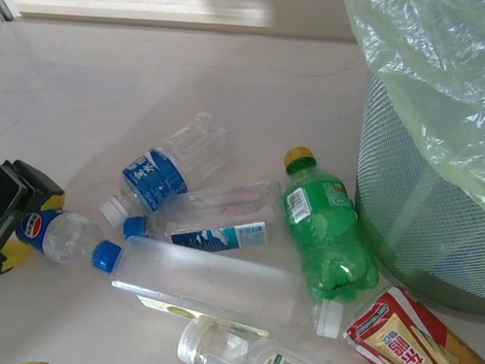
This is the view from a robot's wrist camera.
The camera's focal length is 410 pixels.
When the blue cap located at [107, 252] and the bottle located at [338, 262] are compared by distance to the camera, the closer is the bottle.
